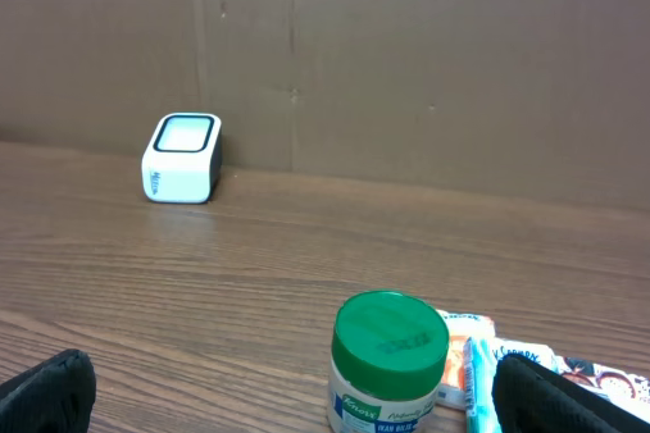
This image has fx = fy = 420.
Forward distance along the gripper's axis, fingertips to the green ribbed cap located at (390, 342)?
10.8 cm

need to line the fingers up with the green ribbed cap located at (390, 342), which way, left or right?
right

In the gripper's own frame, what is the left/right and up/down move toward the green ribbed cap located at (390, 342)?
right 5.1 cm, down 8.5 cm

